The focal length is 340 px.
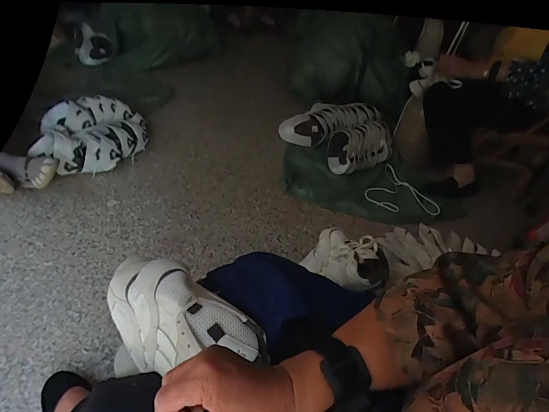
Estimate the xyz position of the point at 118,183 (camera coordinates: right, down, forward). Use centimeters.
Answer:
(-60.5, -8.8, 130.4)

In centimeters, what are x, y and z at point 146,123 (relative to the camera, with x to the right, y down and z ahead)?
(-60.1, -38.5, 158.0)

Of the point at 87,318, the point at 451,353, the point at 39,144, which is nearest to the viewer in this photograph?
the point at 451,353

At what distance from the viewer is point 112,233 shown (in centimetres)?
110.1

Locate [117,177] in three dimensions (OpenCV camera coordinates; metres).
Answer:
(-0.620, -0.112, 1.329)

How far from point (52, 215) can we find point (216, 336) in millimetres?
1010

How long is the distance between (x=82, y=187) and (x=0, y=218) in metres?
0.26

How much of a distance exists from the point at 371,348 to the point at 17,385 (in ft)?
2.75

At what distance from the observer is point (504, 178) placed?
1380mm

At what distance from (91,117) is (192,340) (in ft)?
4.68

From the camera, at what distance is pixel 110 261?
1.01 meters

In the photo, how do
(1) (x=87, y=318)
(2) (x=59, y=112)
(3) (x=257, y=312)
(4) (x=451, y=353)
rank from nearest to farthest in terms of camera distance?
(4) (x=451, y=353)
(3) (x=257, y=312)
(1) (x=87, y=318)
(2) (x=59, y=112)

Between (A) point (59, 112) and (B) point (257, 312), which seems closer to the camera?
(B) point (257, 312)

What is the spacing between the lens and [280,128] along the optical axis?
1.74 meters

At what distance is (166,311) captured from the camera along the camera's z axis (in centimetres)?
41.1

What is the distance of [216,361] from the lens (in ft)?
0.86

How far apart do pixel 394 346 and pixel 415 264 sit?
2.360 ft

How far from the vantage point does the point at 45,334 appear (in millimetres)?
831

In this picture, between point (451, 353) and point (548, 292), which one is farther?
point (451, 353)

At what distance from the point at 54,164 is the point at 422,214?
50.61 inches

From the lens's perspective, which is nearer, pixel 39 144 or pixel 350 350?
pixel 350 350

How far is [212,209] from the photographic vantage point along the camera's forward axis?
4.014 ft

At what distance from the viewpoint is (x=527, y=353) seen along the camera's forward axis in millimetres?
182
